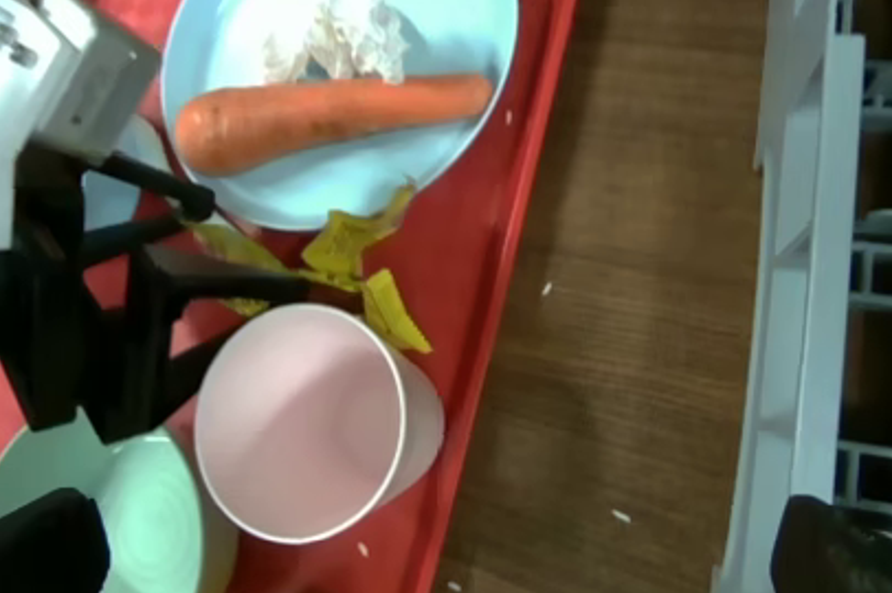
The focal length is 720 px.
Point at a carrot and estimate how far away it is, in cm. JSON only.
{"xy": [251, 124], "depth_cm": 32.1}
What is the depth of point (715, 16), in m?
0.307
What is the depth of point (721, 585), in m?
0.242
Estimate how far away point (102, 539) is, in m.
0.097
